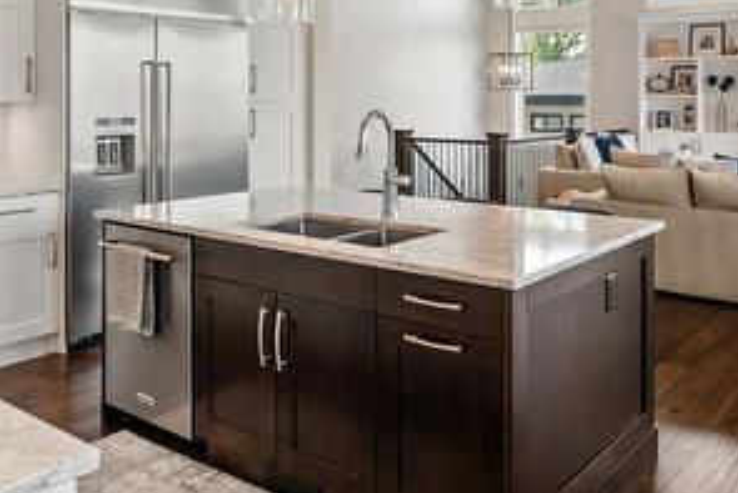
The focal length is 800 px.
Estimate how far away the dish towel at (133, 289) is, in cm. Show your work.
Edge pixels: (131, 244), (130, 331)
Real size ≈ 34.1 cm
Size in the image = √((131 − 130)² + (331 − 244)²) = 87 px
Depth = focal length × real size / size in the image = 800 × 34.1 / 87 = 313.6 cm
